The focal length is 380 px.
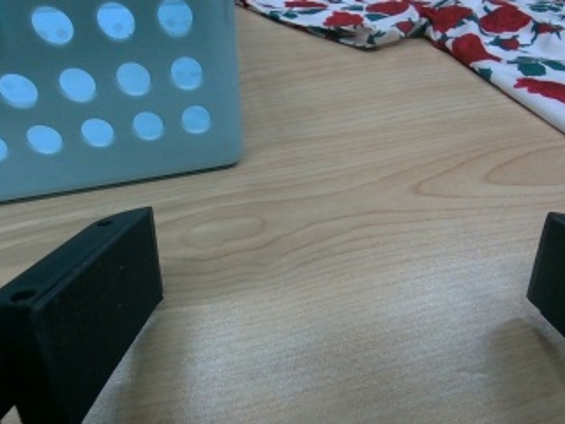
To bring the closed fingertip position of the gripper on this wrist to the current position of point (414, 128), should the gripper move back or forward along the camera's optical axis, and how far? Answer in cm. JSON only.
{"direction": "forward", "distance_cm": 4.8}

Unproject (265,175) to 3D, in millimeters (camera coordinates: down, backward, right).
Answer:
(-13, -141, -6)

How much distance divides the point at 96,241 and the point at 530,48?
0.858 feet

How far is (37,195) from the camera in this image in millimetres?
139

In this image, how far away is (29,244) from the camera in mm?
122

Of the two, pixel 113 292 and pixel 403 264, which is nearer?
pixel 113 292

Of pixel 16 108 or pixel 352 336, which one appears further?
pixel 16 108

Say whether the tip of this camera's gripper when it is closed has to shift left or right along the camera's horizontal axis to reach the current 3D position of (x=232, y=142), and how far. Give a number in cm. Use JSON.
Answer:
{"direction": "left", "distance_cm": 3.5}

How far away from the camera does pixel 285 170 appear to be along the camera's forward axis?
5.63 inches

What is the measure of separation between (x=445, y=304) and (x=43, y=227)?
0.408 feet

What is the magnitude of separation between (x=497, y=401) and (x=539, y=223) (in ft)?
0.21

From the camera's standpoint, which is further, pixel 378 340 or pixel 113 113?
pixel 113 113

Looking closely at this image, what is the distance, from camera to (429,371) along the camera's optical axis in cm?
8.4

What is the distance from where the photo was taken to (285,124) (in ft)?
0.55

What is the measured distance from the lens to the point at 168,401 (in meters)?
0.08

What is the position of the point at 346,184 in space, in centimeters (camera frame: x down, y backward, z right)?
(-1.0, -13.5, 2.3)

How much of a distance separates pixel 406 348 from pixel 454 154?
3.44 inches

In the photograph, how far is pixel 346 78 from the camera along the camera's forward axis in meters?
0.20

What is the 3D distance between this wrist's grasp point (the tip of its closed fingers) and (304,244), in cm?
1.1

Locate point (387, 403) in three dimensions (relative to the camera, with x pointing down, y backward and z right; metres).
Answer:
(0.041, -0.080, 0.022)

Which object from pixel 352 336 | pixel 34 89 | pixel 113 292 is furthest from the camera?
pixel 34 89

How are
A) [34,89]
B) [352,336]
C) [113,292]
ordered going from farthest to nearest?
[34,89] → [352,336] → [113,292]

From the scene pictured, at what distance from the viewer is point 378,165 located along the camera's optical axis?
14.2cm

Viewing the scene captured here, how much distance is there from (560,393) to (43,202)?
159mm

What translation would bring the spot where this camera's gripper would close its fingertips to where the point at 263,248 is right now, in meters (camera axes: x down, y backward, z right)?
(0.003, -0.002, -0.023)

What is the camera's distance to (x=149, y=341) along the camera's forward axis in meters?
0.10
